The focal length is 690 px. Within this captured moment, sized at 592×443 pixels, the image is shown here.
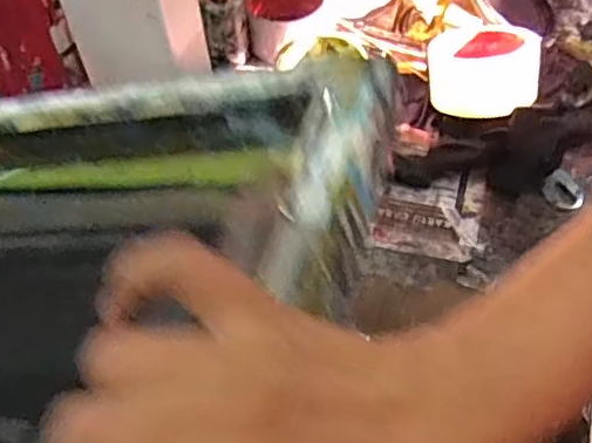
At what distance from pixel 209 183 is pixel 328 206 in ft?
0.423

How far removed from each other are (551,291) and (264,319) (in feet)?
0.401

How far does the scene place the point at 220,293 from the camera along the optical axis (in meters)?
0.228

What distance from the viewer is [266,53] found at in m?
0.669

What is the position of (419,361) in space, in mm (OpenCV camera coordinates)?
(43, 49, 240)

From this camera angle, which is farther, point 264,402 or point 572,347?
point 572,347

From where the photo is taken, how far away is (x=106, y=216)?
1.404ft

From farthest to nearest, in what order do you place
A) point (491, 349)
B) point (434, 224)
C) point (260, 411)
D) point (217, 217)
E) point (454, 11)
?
point (454, 11) → point (434, 224) → point (217, 217) → point (491, 349) → point (260, 411)

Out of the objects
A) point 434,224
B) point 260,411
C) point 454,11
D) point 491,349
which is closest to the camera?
point 260,411

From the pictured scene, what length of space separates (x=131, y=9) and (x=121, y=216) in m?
0.203

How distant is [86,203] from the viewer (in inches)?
17.55

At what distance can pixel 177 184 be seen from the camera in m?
0.425

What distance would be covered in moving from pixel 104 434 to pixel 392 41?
0.561 metres

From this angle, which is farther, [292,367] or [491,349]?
[491,349]

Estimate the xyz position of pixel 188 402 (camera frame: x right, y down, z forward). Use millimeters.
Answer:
(-31, 53, 204)

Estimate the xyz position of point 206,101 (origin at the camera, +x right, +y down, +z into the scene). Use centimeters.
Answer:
(-5.0, -6.8, 40.1)

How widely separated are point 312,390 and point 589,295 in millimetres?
127

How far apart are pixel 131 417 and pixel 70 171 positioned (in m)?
0.293

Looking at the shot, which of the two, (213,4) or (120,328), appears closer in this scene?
(120,328)

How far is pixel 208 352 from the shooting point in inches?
8.43

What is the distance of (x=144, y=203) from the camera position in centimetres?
42.2

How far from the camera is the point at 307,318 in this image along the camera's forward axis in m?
0.237

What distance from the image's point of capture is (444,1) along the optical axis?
26.59 inches
